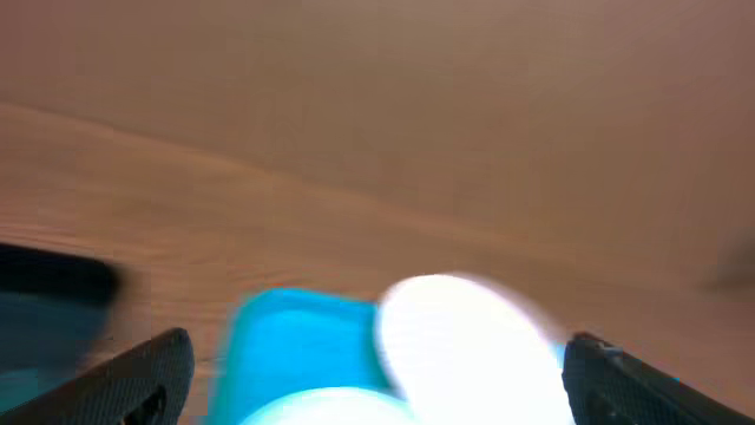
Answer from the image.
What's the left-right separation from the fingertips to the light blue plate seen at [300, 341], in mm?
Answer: Best guess: 66 mm left.
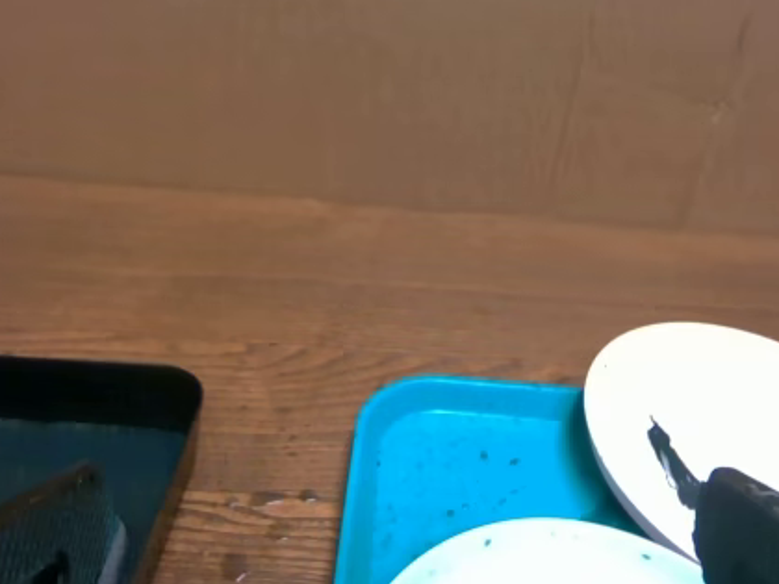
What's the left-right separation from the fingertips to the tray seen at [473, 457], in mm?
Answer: Best guess: 37 mm right.
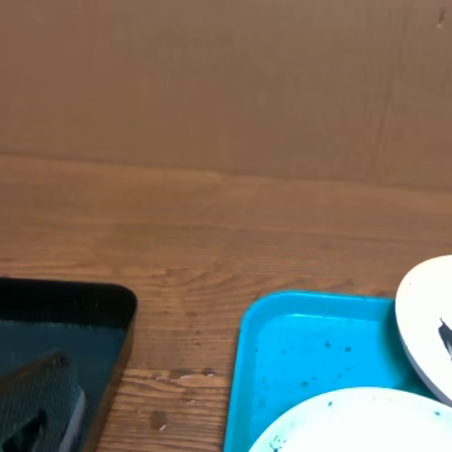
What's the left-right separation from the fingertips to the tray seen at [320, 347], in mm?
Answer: Best guess: 37 mm right.
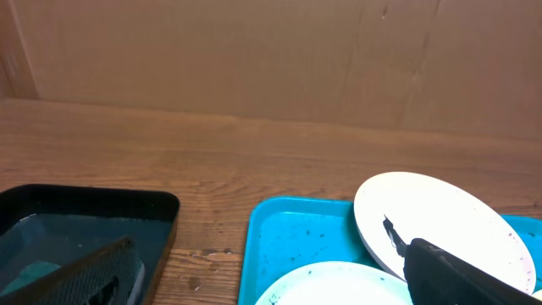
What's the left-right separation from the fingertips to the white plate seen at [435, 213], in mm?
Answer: Best guess: 213 mm right.
